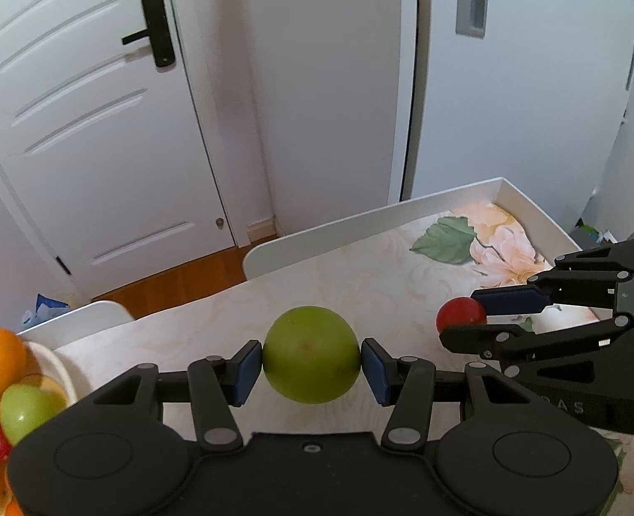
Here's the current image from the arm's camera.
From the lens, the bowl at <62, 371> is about 0.16 m away.
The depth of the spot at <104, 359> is 0.20 m.
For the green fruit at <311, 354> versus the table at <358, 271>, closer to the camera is the green fruit.
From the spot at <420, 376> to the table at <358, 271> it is 0.16 m.
